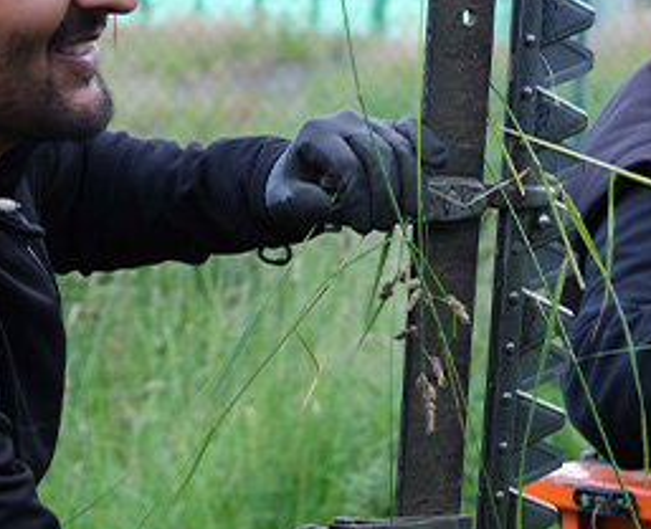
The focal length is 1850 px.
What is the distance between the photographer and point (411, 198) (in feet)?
7.25

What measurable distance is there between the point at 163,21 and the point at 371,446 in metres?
5.36

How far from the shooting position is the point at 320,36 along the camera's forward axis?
9.96 metres

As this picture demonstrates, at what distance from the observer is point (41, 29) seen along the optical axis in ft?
6.44

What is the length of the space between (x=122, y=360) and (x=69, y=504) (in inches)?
41.3

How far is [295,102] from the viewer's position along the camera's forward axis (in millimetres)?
8816

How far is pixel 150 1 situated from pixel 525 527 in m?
9.30

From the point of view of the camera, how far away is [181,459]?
534 cm

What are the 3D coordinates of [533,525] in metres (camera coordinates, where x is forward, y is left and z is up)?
(2.37, -0.27, -0.34)

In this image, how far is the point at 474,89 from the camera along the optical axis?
2.22 m

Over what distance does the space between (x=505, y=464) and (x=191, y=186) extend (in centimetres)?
57

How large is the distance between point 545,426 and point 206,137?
6.32 m

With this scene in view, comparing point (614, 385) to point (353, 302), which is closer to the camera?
point (614, 385)

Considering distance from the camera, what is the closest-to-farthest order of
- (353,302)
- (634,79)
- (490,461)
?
(490,461)
(634,79)
(353,302)

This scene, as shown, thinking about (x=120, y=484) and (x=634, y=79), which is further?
(x=120, y=484)

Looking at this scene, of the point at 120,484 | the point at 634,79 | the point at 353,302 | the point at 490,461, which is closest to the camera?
the point at 490,461

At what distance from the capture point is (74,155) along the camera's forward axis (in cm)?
256

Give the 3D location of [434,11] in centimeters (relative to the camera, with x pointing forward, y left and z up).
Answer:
(219, -13, 29)

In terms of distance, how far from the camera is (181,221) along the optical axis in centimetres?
256

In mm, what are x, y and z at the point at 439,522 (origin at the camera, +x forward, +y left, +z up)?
(2217, -136, -310)

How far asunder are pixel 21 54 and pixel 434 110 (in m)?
0.51

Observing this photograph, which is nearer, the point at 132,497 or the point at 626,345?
the point at 626,345

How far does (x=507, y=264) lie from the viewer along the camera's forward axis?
89.9 inches
